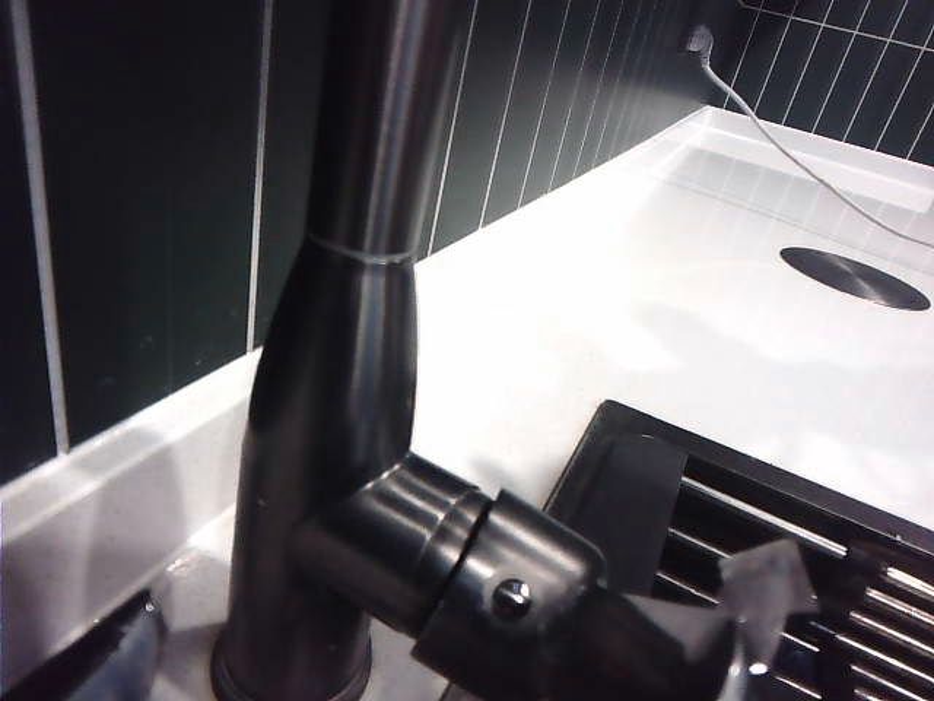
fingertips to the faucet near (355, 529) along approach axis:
4.9 centimetres
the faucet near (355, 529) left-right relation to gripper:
left
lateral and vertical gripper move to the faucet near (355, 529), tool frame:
left: 2.0 centimetres, down: 3.0 centimetres
